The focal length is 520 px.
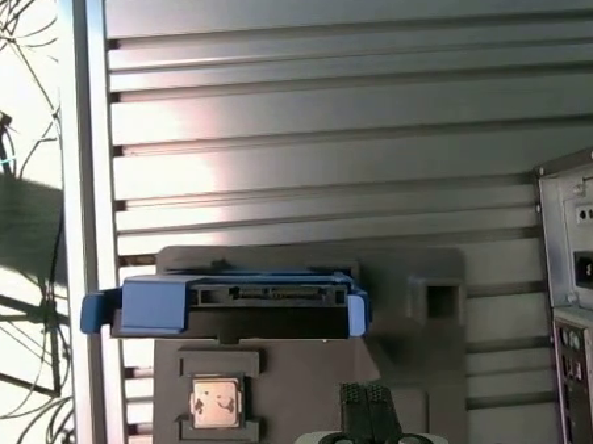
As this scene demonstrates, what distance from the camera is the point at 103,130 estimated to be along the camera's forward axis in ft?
1.265

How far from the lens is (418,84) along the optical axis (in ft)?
1.234

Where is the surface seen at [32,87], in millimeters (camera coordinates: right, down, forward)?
(-622, -319, 1257)

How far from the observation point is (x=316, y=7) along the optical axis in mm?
381

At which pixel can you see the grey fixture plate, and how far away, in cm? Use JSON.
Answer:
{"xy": [431, 340], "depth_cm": 36.5}

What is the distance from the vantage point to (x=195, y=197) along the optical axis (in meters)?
0.382

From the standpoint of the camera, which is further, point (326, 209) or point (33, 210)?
point (33, 210)

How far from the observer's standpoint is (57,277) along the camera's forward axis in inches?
49.29

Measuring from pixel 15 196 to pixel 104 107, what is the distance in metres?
1.017

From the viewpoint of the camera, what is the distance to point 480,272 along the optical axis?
370 millimetres

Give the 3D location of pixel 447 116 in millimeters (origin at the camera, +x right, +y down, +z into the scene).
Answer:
(111, -78, 374)

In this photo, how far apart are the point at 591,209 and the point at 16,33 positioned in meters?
1.339

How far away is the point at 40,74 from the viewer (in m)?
1.254

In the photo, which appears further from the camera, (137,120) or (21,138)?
(21,138)

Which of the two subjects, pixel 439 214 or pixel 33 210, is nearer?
pixel 439 214

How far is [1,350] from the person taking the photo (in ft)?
4.097

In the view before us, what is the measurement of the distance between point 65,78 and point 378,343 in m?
0.298

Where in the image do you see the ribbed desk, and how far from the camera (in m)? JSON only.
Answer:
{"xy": [372, 84], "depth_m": 0.378}

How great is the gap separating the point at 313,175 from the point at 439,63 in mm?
125
